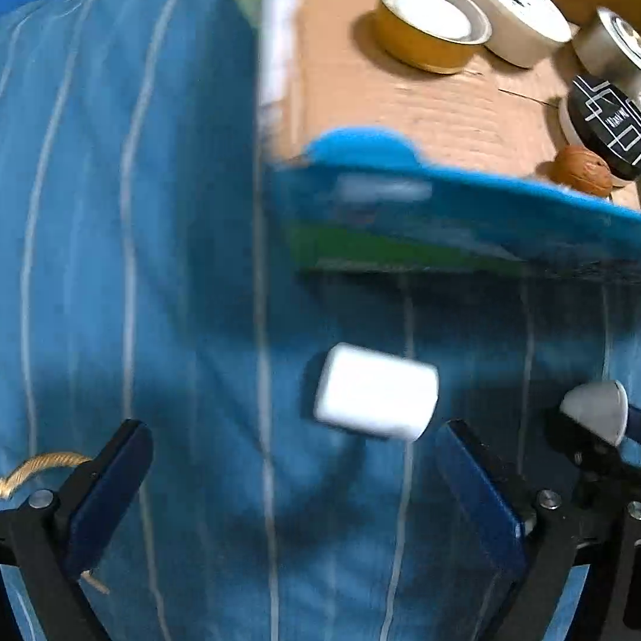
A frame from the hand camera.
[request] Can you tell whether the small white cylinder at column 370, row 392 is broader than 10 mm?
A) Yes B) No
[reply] A)
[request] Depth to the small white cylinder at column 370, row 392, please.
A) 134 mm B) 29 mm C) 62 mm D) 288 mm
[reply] A)
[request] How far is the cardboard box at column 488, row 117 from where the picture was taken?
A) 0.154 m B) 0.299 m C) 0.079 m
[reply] A)
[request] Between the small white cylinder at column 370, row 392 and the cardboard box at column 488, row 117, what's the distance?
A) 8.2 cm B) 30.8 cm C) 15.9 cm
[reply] C)
